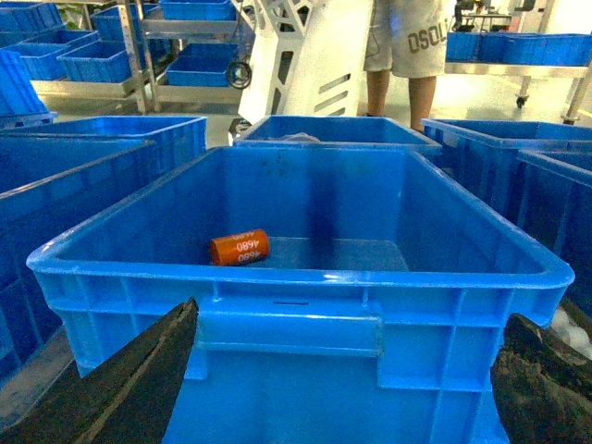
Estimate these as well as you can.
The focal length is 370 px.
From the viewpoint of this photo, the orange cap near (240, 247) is 53.7 cm away.
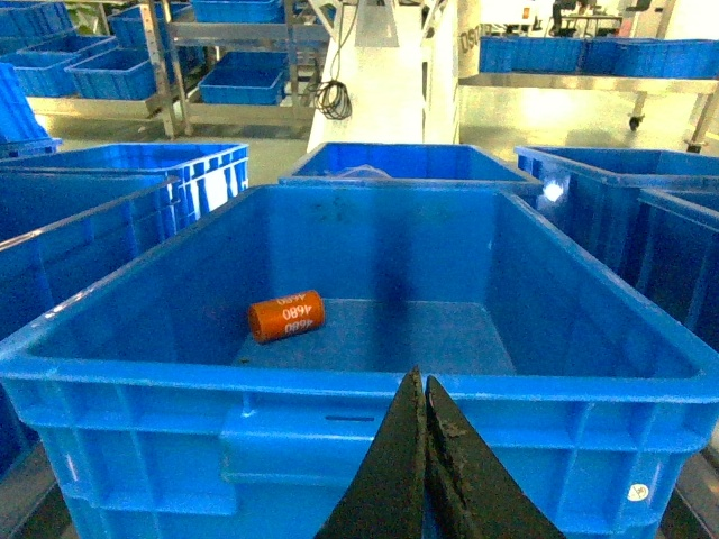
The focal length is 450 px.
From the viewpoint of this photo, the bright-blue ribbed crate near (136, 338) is 29.5 cm away.
